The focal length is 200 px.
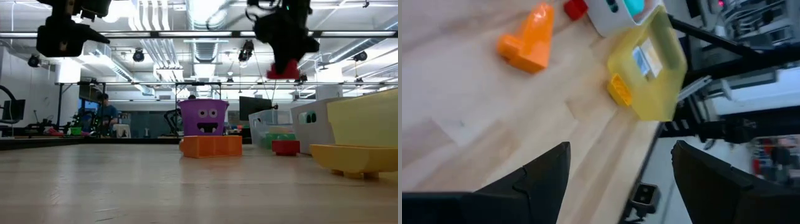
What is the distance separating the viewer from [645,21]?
1.429 ft

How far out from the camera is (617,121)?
41.0cm

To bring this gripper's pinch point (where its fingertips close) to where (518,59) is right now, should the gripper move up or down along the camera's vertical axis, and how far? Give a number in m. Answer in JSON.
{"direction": "up", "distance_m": 0.085}

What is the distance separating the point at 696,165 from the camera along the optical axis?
8.0 cm

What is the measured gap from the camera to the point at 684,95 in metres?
0.616

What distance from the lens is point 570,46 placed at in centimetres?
34.2

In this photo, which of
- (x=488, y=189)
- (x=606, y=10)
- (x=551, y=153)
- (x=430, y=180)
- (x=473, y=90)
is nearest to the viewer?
(x=488, y=189)

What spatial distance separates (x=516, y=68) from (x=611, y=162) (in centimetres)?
23.0

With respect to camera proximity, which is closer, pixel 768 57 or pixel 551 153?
pixel 551 153

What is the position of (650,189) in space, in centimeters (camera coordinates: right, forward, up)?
(9.1, 38.5, -14.6)

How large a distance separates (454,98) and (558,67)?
149mm

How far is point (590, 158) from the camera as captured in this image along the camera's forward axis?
1.112ft

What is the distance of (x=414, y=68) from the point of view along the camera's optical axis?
0.617 feet

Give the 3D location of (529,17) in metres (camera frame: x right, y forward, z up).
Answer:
(-0.094, 0.255, 0.122)

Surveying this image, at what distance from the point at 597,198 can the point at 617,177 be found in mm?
64

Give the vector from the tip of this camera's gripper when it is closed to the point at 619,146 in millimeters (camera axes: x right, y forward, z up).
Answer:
(23, 292, -47)

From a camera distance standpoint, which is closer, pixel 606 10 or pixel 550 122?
pixel 550 122

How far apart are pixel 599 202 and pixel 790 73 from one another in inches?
157.25

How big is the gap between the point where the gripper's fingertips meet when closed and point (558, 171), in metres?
0.038

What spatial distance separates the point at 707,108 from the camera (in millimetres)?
818

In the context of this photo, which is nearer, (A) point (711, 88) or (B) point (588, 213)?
(B) point (588, 213)

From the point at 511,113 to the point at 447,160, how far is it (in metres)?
0.082

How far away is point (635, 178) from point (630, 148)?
6.5 centimetres

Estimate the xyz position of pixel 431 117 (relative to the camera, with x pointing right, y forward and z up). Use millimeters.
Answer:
(-165, 192, -4)

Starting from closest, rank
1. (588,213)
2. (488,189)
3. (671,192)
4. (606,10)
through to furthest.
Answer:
(488,189) < (588,213) < (606,10) < (671,192)

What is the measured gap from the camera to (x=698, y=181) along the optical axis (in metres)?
0.078

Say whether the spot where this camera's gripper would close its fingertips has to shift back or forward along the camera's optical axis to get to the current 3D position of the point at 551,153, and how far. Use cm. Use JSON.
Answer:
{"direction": "back", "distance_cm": 2.1}
